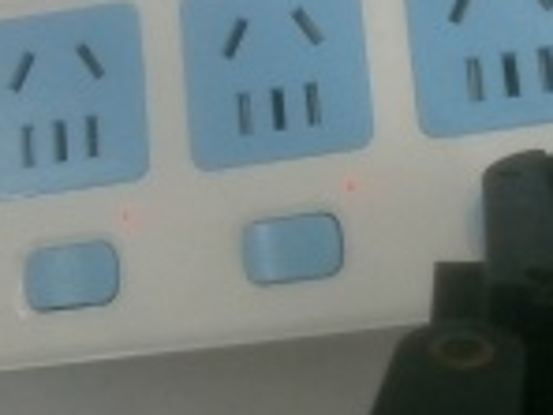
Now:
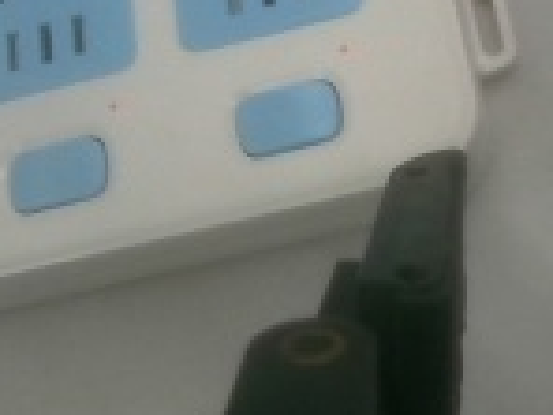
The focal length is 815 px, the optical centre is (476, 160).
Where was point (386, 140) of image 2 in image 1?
out of view
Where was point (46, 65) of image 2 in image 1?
[279, 133]
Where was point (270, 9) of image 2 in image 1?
[514, 100]
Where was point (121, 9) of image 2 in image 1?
[357, 81]
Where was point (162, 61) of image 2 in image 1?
[399, 143]
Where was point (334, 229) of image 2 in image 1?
hidden
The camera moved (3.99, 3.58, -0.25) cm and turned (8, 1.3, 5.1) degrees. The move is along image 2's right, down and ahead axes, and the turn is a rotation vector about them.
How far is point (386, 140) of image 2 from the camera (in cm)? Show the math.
Same point in image 1: out of view, so can't triangulate
Depth by eye ≈ 13.7 cm
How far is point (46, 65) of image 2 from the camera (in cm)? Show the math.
Same point in image 1: (279, 133)
Lens distortion: small
With the camera's turn undone = (279, 133) rotated by (-8, -1.3, -5.1) degrees = (261, 266)
Shift in x = 261 - 46 = 215 px
Pixels from centre = 261 - 476 = -215 px
Depth = (focal length × move right - pixels from centre × move ahead) / shift = (815 × 3.99 - (-215) × (-0.25)) / 215 = (3251.85 - 53.75) / 215 = 3198.1 / 215 = 14.9 cm
